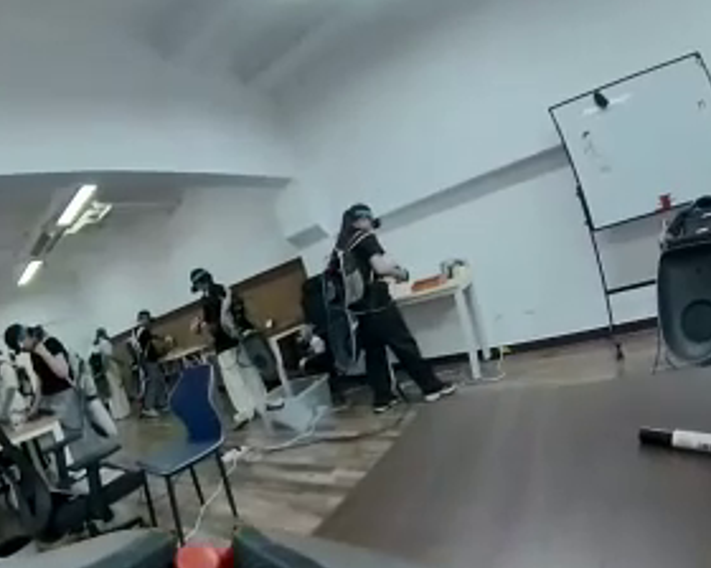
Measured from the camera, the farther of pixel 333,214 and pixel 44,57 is pixel 333,214.
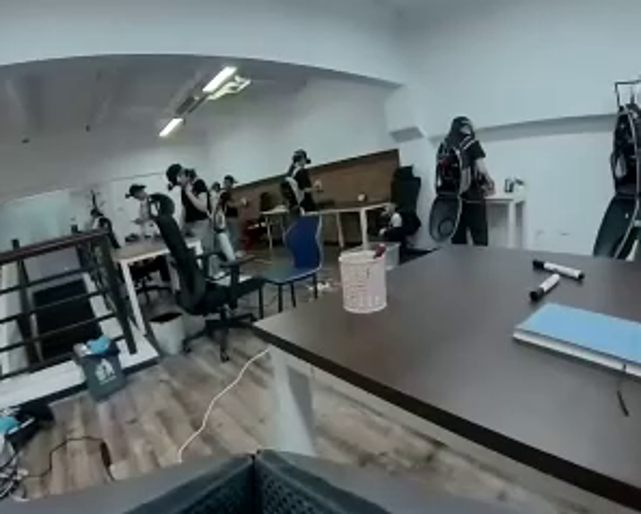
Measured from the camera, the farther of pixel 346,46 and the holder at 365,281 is pixel 346,46.
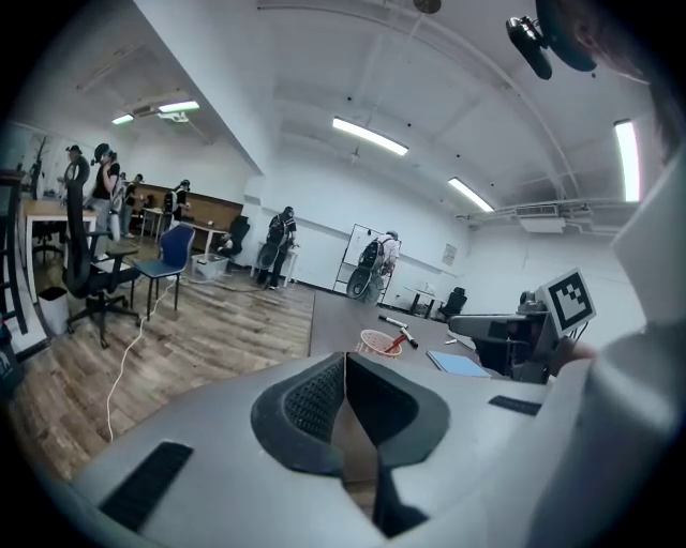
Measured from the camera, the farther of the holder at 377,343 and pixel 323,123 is pixel 323,123.
